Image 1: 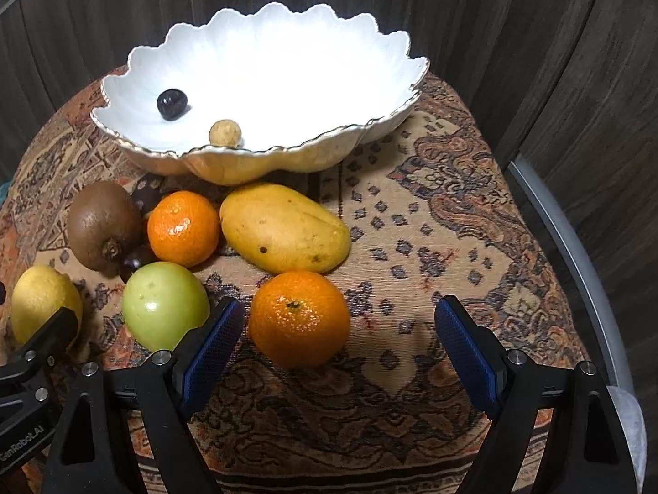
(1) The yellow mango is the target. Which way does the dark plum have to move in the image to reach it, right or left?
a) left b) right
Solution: b) right
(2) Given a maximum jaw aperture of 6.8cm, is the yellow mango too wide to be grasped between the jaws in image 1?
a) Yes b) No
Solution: b) No
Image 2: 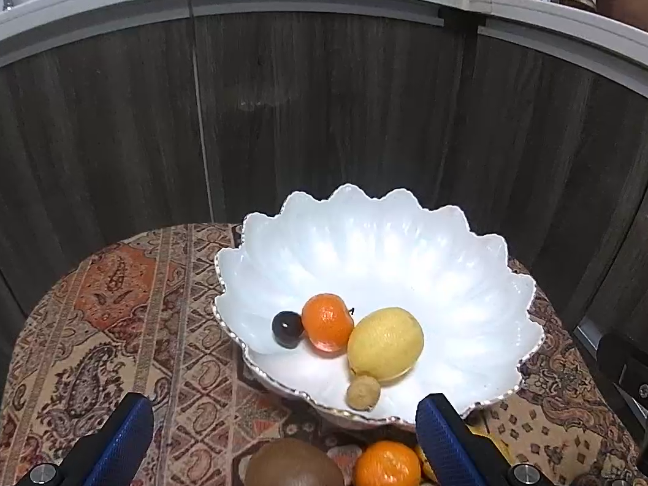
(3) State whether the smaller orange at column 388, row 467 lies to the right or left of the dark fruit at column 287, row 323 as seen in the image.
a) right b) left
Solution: a) right
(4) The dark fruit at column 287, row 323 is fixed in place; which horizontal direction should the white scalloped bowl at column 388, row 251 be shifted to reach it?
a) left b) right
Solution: a) left
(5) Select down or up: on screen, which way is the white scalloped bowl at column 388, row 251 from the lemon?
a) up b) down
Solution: a) up
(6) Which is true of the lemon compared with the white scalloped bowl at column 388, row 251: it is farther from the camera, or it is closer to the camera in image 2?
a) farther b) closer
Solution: b) closer
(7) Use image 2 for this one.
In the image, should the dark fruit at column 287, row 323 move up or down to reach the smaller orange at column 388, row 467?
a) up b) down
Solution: b) down
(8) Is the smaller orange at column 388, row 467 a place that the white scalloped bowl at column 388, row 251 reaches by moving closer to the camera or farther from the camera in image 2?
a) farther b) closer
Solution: b) closer
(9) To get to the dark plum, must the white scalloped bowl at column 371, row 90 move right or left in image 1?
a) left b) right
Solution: a) left
